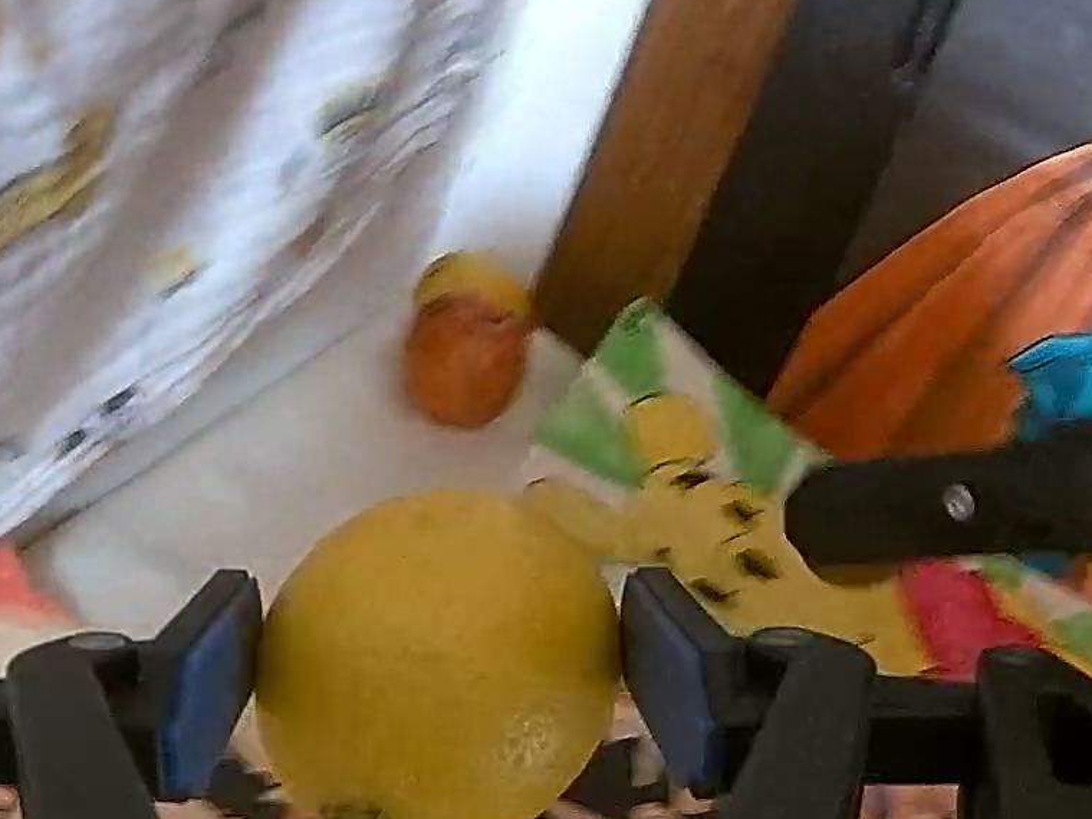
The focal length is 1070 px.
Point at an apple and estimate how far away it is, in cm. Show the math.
Pixel: (464, 355)
Opposite edges: (405, 326), (527, 354)
Size in the image = sqrt((527 - 405)**2 + (354 - 326)**2) = 125 px
True size ~ 6.1 cm
Distance from the camera = focal length * true size / size in the image = 1070 * 6.1 / 125 = 52.2 cm
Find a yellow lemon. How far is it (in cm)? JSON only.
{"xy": [440, 668], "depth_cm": 12.3}
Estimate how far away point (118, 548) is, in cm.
36.6
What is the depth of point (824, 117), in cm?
74.1
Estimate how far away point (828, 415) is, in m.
0.807
